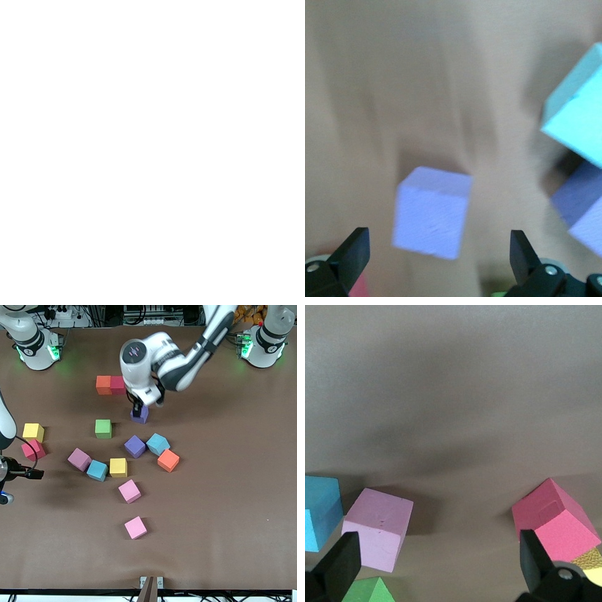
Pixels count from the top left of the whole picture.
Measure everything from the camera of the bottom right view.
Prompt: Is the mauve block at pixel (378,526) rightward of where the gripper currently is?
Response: no

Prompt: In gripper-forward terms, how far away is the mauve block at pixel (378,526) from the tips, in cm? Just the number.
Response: 11.8

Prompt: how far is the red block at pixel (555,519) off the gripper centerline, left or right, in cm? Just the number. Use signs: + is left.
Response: -10.6

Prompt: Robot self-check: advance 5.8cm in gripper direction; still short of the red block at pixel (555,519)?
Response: yes

